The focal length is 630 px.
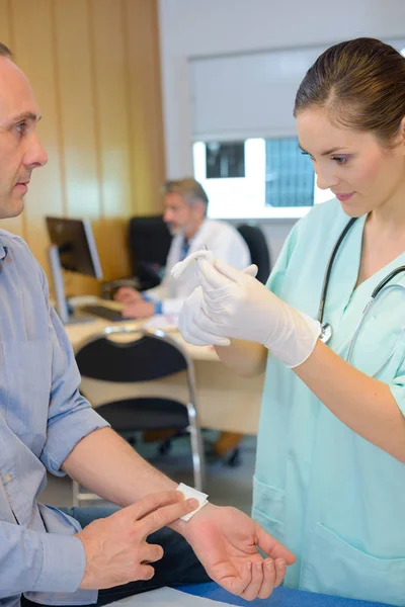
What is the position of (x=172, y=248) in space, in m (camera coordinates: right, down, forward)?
(-0.19, -0.35, 3.93)

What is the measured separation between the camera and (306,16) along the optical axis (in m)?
4.29

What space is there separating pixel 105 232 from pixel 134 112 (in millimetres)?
947

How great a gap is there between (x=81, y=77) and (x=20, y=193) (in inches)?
124

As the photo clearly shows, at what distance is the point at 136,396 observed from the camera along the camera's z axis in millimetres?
2949

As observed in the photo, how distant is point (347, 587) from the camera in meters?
1.12

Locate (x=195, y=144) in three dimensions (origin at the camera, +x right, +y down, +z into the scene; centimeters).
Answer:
(-5, -123, 485)

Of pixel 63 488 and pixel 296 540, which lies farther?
pixel 63 488

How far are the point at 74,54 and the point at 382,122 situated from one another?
3271mm

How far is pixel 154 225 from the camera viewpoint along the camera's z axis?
14.6 feet

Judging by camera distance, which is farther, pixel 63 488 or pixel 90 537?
pixel 63 488

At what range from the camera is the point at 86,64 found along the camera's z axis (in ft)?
13.2

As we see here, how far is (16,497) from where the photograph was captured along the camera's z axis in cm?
102

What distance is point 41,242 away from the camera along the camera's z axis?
3.62 meters

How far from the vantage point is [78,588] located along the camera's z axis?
929 mm

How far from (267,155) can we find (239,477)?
257 cm

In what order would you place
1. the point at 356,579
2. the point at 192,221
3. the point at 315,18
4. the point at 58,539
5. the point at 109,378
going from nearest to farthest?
the point at 58,539
the point at 356,579
the point at 109,378
the point at 192,221
the point at 315,18

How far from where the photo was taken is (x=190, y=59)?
15.4 feet

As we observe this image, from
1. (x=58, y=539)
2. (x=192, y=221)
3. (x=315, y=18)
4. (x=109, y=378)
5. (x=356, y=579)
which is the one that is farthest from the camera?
(x=315, y=18)

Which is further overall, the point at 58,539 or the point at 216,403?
the point at 216,403

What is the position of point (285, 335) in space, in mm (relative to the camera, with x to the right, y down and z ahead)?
(135, 52, 1030)

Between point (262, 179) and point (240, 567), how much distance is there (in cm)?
404

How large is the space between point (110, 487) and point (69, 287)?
289cm
